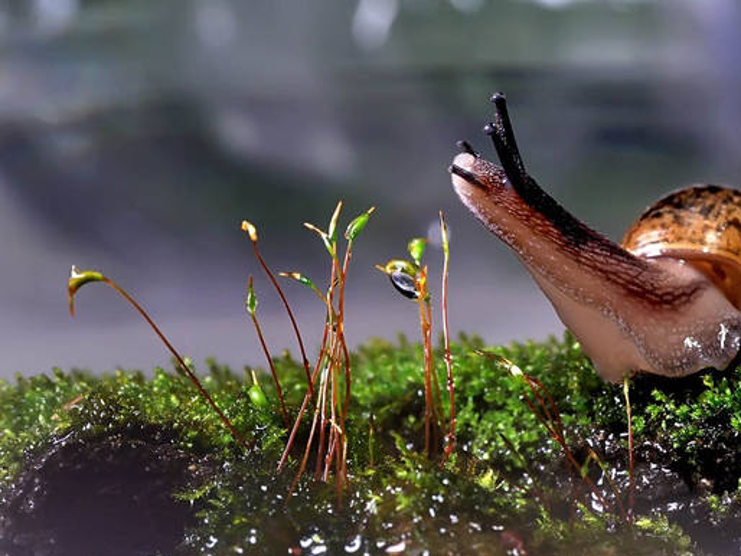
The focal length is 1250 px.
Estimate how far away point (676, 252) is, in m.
0.094
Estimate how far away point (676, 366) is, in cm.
9.0
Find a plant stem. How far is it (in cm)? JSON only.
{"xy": [180, 363], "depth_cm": 8.7}
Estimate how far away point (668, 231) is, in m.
0.095
